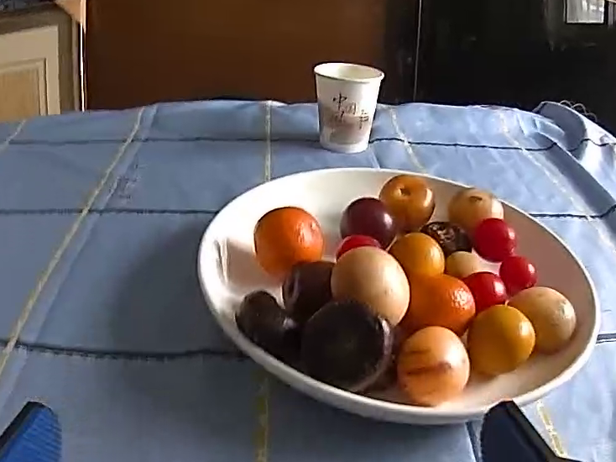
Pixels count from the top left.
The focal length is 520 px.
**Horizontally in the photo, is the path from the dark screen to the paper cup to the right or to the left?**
left

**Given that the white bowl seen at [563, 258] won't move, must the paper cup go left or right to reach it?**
right

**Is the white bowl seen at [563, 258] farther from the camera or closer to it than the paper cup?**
closer

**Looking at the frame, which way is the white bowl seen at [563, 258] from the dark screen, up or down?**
down

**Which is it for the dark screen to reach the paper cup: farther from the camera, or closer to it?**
closer

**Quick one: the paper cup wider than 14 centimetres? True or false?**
false

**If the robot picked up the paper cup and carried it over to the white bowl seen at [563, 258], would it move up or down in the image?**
down

